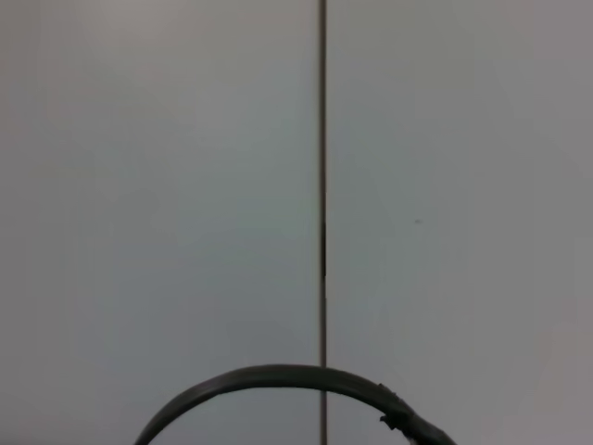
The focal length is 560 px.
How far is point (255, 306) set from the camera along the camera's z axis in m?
0.486

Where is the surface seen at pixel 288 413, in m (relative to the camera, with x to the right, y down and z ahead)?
(-0.012, 0.162, 0.483)

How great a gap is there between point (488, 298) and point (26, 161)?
1.389ft

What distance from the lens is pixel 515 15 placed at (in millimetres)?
429

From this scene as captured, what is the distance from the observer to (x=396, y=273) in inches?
17.92

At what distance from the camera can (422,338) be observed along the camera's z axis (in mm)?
450

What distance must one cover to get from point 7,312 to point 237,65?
310 millimetres

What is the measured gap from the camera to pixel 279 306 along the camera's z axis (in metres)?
0.482

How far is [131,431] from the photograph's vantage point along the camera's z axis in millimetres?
505

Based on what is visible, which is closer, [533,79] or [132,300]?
[533,79]

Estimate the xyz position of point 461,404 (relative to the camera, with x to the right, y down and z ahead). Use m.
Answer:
(0.125, 0.143, 0.446)

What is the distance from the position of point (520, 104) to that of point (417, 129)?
0.078m

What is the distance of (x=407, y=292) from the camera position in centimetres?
45.4

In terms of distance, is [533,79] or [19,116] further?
[19,116]

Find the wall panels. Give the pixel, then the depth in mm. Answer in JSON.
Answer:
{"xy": [321, 186], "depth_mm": 474}

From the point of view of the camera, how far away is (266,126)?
481 mm

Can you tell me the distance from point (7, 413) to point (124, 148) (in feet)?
0.877
